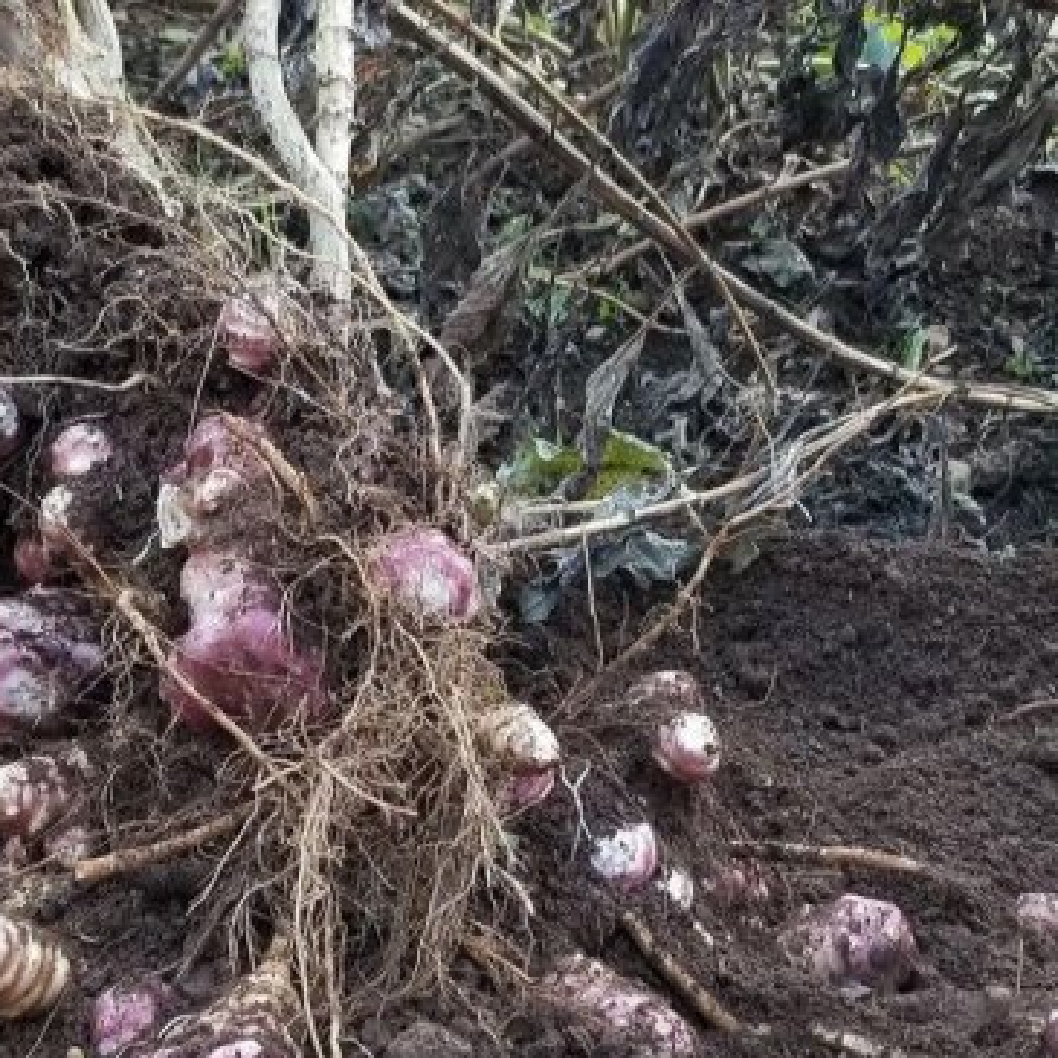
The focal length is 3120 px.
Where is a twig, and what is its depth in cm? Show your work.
Location: (853, 862)
Edge pixels: (731, 844), (972, 885)
Size in the image = sqrt((972 - 731)**2 + (885 - 844)**2) = 244 px
Physical size ~ 10.6 cm
Depth = focal length * physical size / size in the image = 3120 * 10.6 / 244 = 135.5 cm
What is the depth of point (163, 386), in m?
1.322
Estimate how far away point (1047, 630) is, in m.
1.584
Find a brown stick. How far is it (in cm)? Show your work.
Location: (157, 850)
Edge pixels: (73, 879), (247, 818)
Size in the image = sqrt((247 - 73)**2 + (879 - 818)**2) = 184 px
Physical size ~ 7.2 cm
Depth = focal length * physical size / size in the image = 3120 * 7.2 / 184 = 122.1 cm
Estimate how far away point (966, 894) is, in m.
1.343
